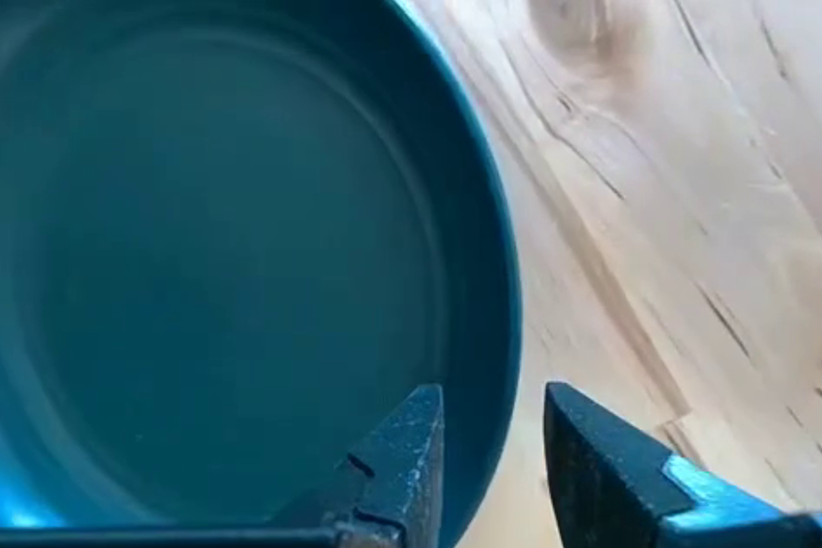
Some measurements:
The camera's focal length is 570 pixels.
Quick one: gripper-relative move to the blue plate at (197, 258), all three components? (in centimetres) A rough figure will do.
left by 8 / up by 1 / forward by 7
